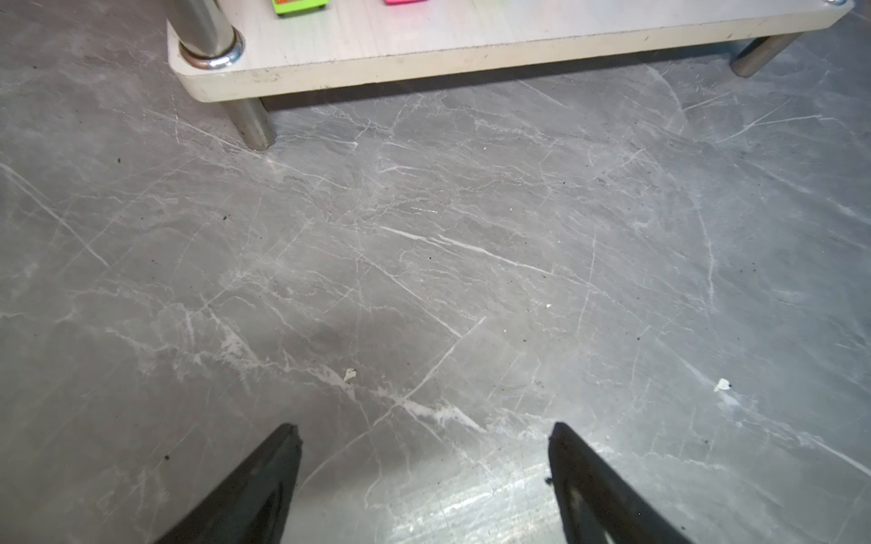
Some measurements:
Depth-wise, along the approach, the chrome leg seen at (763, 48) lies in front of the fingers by 27.7 cm.
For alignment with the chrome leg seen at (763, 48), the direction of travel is right.
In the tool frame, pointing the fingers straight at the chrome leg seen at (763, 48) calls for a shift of 31.6 cm to the right and 13.0 cm up.
